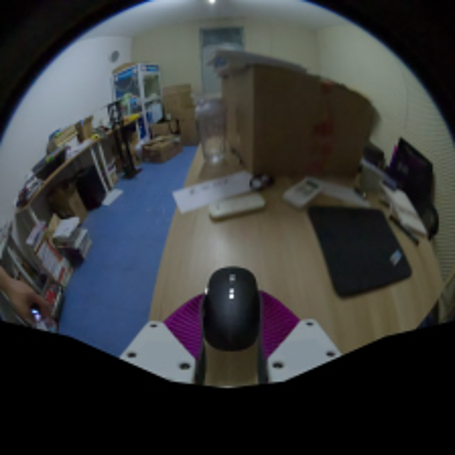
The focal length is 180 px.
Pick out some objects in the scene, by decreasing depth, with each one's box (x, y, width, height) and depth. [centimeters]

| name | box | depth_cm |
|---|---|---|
| cardboard box | [179, 116, 20, 30] | 262.0 |
| cardboard box | [150, 122, 25, 16] | 250.9 |
| cardboard box | [162, 85, 33, 35] | 232.4 |
| cardboard box | [142, 138, 41, 24] | 221.6 |
| white paper sheet | [315, 179, 55, 28] | 43.0 |
| clear glass vase | [195, 98, 30, 67] | 41.0 |
| white paper sheet | [173, 171, 79, 42] | 40.5 |
| white calculator | [282, 177, 41, 32] | 39.6 |
| cardboard box | [221, 65, 153, 114] | 35.6 |
| white power strip | [209, 193, 57, 26] | 35.4 |
| black mouse pad | [309, 207, 103, 90] | 26.5 |

